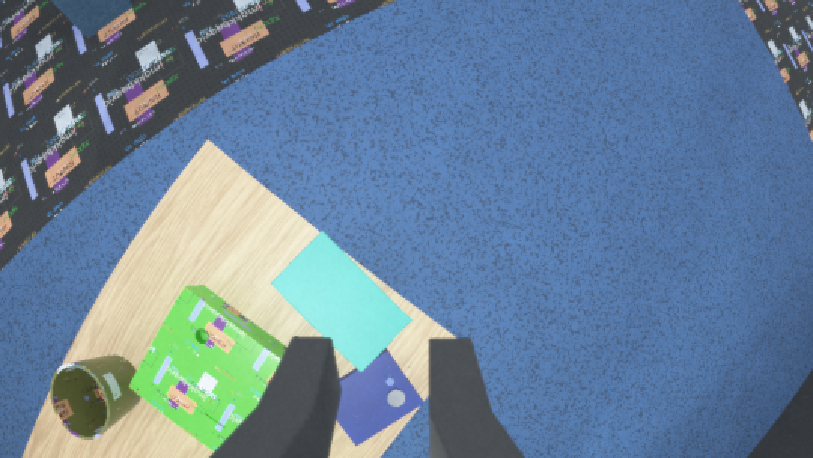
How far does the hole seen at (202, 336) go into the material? 1.9 cm
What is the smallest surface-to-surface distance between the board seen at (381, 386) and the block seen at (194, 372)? 0.6 cm
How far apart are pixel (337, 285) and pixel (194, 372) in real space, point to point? 21.6 cm
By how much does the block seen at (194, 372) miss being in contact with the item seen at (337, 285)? 5.5 cm
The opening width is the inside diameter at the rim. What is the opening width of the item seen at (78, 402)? 8.0 cm
